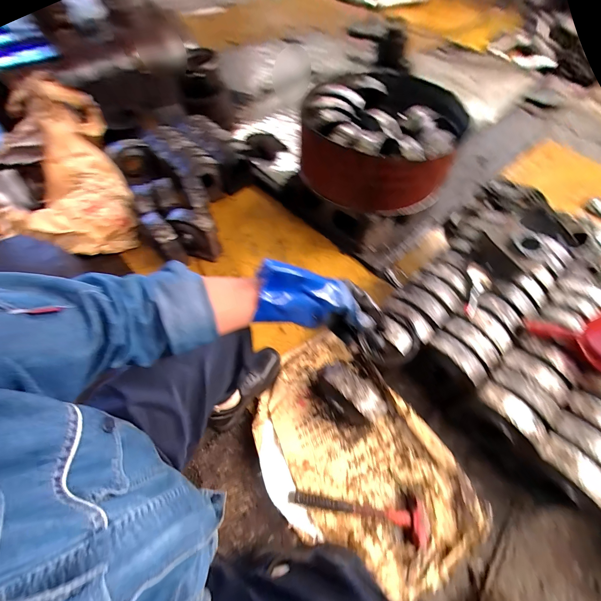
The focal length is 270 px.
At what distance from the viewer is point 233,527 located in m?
0.653

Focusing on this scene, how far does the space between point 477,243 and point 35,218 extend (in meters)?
1.509

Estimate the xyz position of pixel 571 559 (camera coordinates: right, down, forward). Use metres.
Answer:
(0.644, 0.616, 0.636)

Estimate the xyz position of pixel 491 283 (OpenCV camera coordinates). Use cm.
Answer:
(57.2, -5.0, 80.2)

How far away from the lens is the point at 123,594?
193 millimetres

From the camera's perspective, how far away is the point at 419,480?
2.309 ft

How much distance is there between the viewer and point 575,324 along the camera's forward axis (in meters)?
0.749

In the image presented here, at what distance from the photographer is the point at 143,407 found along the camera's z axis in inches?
15.10

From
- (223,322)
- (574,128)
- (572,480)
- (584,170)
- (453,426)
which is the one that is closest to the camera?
(223,322)

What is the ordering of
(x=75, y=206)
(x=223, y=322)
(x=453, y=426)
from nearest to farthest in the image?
1. (x=223, y=322)
2. (x=453, y=426)
3. (x=75, y=206)

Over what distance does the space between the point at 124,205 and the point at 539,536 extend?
5.594 feet

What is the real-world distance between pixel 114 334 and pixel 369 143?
81.3cm

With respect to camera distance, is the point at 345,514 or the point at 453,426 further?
the point at 453,426

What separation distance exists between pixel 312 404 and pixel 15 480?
0.674 metres

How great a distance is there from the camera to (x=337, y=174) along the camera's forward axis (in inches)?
38.24

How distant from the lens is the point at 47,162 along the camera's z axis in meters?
1.064

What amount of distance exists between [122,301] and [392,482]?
0.773m

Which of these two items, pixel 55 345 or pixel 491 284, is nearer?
pixel 55 345

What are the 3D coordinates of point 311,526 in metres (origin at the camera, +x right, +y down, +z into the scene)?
(0.027, 0.544, 0.644)

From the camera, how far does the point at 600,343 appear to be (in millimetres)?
676

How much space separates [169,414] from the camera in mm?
405

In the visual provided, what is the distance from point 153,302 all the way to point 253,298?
12.6 centimetres

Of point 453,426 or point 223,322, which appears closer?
point 223,322
